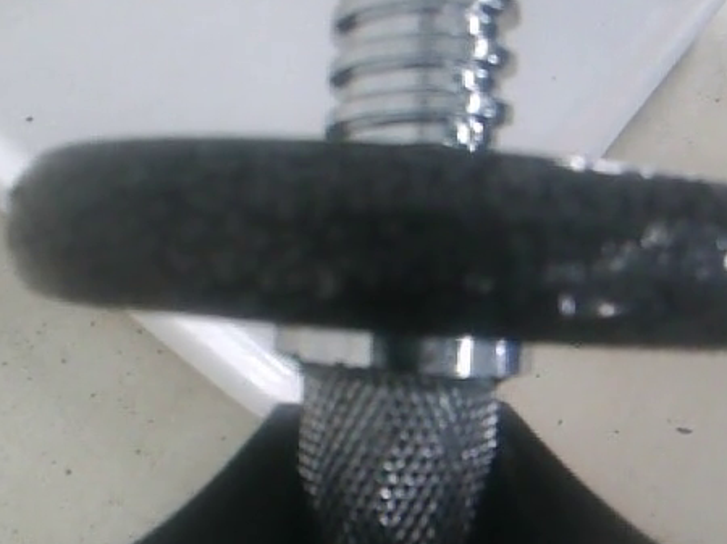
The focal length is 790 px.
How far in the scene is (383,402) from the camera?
85mm

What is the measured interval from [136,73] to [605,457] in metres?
0.200

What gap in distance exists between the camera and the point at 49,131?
10.53 inches

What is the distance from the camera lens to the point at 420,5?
87mm

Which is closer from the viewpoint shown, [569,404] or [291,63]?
[569,404]

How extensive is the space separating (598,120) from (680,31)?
0.059 meters

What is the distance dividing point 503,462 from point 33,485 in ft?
0.537

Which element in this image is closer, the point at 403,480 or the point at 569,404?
the point at 403,480

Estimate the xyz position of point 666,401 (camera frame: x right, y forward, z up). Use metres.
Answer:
(0.090, 0.233, -0.038)

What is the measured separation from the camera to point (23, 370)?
229mm

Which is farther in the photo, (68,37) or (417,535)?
(68,37)

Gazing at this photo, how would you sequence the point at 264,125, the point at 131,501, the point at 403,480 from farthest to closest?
the point at 264,125 → the point at 131,501 → the point at 403,480

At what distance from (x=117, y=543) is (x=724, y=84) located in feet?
0.841

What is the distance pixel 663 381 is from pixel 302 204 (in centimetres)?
20.3

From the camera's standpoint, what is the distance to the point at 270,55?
28.9 cm

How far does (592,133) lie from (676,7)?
7.5 cm

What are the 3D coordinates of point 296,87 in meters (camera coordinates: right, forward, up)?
(-0.023, 0.282, 0.065)

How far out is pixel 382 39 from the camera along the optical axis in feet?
0.292

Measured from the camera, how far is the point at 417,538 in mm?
86

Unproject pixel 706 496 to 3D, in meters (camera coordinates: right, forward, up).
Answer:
(0.096, 0.221, -0.063)

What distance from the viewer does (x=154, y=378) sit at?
22.9 cm

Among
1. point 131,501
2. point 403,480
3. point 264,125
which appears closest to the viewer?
point 403,480

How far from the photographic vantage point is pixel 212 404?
0.226 metres
